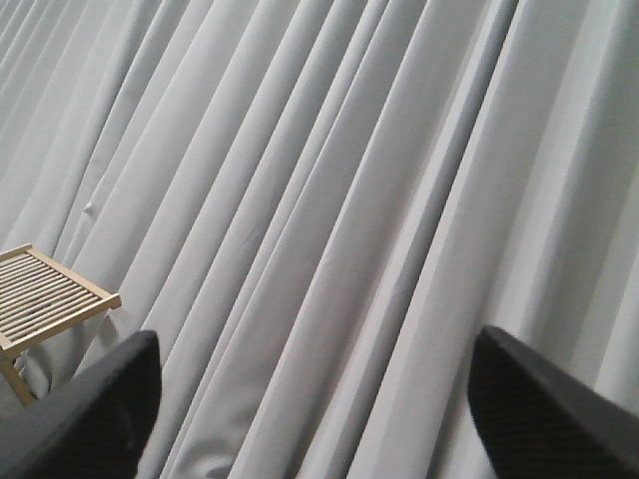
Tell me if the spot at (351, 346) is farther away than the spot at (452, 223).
yes

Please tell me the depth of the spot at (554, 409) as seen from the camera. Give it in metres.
0.082

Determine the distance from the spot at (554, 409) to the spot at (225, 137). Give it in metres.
0.953

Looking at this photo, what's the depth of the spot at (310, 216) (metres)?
0.806

